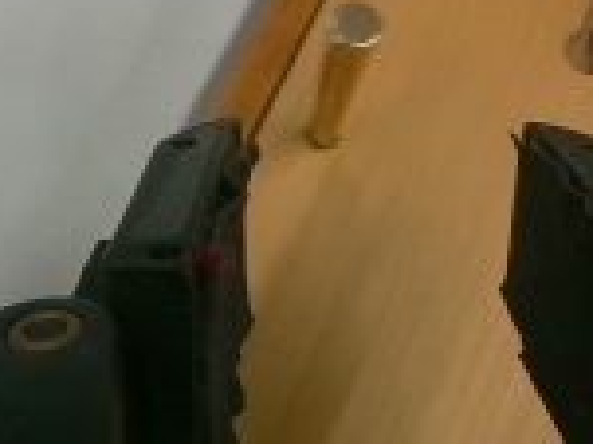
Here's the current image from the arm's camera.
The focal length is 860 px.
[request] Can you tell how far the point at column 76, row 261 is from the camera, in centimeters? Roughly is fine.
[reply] Relative to the camera, the point at column 76, row 261 sits at a depth of 17 centimeters.
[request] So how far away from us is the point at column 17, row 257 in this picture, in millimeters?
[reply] The range from the camera to the point at column 17, row 257 is 170 millimeters.
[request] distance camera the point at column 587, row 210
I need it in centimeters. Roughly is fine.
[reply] From the viewpoint of this photo, the point at column 587, row 210 is 8 centimeters away.
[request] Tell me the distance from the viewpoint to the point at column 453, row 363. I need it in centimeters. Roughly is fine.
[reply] The distance from the camera to the point at column 453, row 363 is 15 centimeters.
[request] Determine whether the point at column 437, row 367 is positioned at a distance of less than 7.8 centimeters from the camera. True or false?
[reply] false
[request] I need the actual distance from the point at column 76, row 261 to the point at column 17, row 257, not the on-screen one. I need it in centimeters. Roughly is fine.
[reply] The distance separating the point at column 76, row 261 and the point at column 17, row 257 is roughly 1 centimeter.
